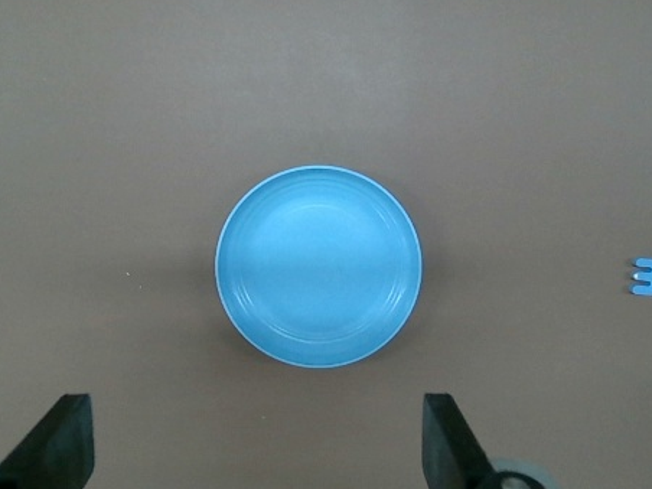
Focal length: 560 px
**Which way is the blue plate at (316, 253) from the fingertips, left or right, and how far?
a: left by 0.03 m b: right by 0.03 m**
b

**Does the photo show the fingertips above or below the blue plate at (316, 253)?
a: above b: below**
b

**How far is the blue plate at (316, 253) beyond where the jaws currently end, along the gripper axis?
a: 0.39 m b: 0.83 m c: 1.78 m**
a

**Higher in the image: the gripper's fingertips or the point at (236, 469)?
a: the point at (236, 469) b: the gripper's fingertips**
b

